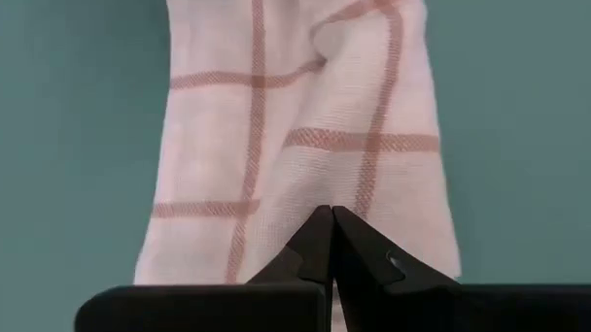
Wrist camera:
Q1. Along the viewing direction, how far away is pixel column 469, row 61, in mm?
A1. 162 mm

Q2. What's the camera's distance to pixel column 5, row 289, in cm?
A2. 14.6 cm

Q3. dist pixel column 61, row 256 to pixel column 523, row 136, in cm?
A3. 22.9 cm

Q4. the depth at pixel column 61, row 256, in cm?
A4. 14.8 cm

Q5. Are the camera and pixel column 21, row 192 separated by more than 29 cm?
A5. Nope

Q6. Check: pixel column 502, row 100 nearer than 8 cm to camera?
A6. Nope

